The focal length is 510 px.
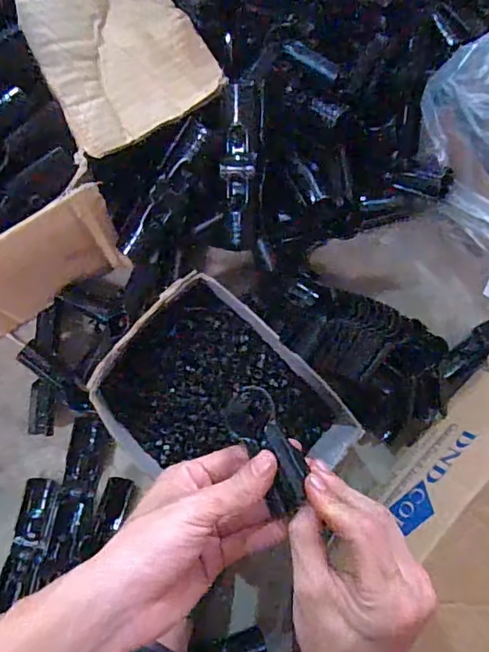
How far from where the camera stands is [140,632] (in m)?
0.293

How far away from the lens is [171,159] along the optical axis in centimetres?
42.3

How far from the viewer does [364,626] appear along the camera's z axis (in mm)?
281

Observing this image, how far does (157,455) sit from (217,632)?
7.77 inches

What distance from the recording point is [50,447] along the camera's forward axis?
497mm

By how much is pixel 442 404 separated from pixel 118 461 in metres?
0.333

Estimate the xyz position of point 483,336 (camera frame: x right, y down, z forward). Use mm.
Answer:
(260, 11, 552)

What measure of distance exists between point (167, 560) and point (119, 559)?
2.8cm

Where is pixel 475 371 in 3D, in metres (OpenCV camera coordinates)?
(0.247, 0.048, 0.542)

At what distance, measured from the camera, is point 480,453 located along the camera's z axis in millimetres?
434

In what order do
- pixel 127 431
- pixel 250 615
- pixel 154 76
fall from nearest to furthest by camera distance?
1. pixel 154 76
2. pixel 127 431
3. pixel 250 615

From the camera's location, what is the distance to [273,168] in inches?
18.53

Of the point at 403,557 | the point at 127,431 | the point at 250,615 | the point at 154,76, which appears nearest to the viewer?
the point at 403,557

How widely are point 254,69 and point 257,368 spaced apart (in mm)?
267

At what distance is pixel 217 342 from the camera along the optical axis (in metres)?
0.481

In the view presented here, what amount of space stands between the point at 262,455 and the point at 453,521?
0.195 metres

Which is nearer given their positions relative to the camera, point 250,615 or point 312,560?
point 312,560

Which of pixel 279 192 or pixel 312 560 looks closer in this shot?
pixel 312 560

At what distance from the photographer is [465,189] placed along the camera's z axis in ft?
1.580

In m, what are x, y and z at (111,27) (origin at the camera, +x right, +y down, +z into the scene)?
(-0.108, -0.242, 0.412)

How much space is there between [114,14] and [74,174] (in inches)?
5.68

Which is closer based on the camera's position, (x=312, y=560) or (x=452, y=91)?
(x=312, y=560)

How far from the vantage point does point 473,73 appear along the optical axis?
451mm
